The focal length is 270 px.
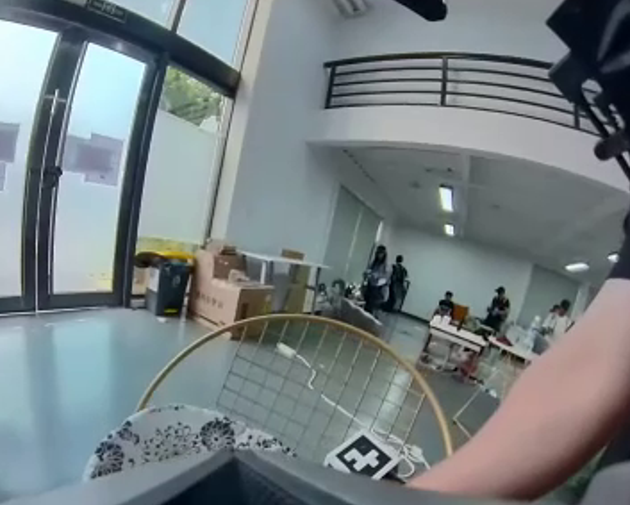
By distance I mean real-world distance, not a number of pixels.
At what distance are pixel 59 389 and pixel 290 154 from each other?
3386mm

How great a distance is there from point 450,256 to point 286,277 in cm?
562.0

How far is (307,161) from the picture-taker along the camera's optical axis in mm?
3837

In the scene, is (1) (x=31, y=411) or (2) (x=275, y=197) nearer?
(1) (x=31, y=411)

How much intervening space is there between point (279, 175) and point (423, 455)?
3.128 m

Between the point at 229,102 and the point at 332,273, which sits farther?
the point at 332,273

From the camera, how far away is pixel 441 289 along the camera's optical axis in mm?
7398

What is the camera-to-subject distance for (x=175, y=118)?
7.639 ft

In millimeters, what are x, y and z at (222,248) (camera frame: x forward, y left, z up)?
(2425, 849, 55)

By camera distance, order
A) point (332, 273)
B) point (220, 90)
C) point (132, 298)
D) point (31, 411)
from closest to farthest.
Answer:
point (31, 411)
point (132, 298)
point (220, 90)
point (332, 273)

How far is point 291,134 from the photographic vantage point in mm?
3427

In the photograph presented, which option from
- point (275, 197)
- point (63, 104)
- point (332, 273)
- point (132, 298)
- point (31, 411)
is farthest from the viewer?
point (332, 273)

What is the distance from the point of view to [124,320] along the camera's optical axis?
1776 mm

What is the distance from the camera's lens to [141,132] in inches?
79.44

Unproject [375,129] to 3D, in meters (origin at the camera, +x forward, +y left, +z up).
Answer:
(3.324, -0.758, 1.475)

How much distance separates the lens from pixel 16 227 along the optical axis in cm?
123.0

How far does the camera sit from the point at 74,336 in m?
1.277

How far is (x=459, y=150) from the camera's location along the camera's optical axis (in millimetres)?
2980

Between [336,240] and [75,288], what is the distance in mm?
4614

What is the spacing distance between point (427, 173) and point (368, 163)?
98.3 centimetres

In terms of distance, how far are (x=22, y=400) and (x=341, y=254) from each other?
5690mm

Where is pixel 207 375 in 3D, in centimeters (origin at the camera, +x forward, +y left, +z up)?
(143.3, 63.7, -74.9)
